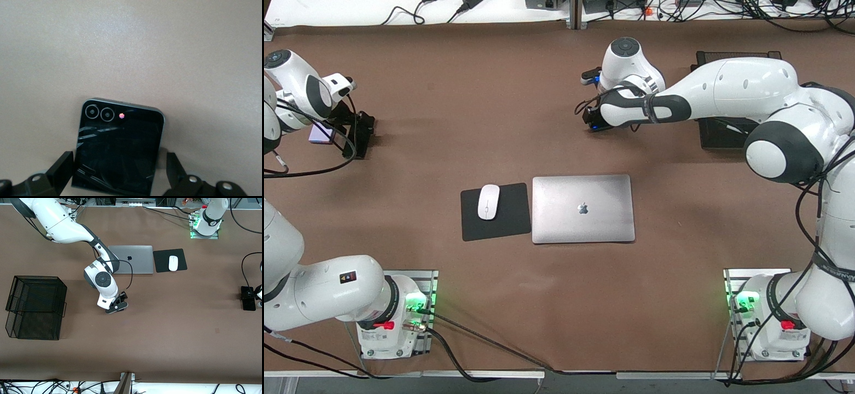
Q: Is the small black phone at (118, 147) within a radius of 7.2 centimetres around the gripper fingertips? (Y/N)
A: Y
